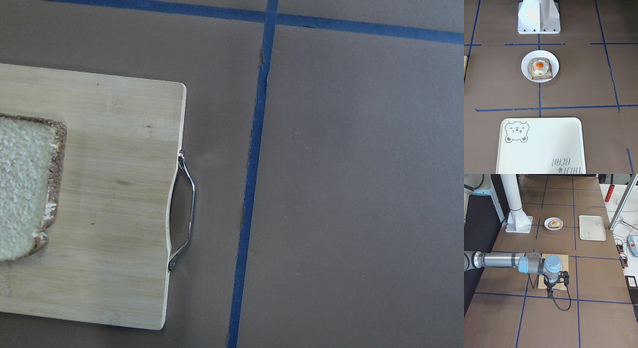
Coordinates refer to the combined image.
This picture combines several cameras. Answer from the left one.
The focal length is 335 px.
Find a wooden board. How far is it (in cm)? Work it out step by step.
Location: (116, 145)
Edges: (70, 320), (93, 74)
Size in pixels = √((93 − 70)² + (320 − 74)²) = 247 px
Real size ≈ 24.4 cm
Distance from the camera = focal length × real size ÷ size in pixels = 335 × 24.4 ÷ 247 = 33.1 cm
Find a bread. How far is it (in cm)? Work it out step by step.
Location: (22, 184)
Edges: (33, 117), (33, 252)
Size in pixels = 252 − 117 = 135 px
Real size ≈ 12.9 cm
Distance from the camera = focal length × real size ÷ size in pixels = 335 × 12.9 ÷ 135 = 32.0 cm
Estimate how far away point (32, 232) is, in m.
0.322
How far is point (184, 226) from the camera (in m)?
0.335
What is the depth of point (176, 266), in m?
0.338
